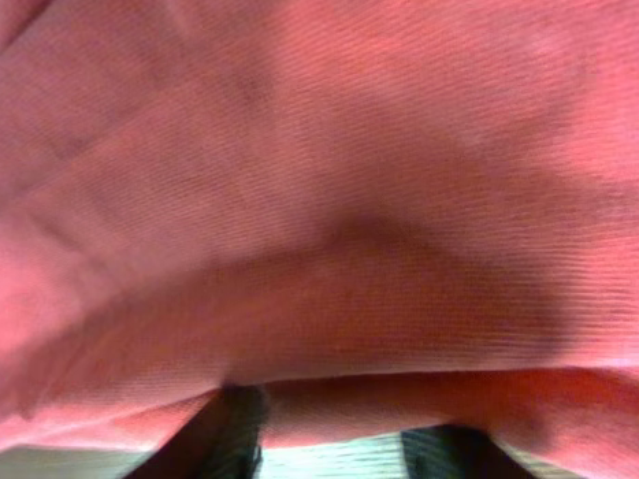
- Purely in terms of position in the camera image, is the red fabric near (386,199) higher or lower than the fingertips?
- higher
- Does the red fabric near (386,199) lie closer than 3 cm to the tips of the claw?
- nope
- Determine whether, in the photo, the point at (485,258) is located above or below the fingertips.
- above
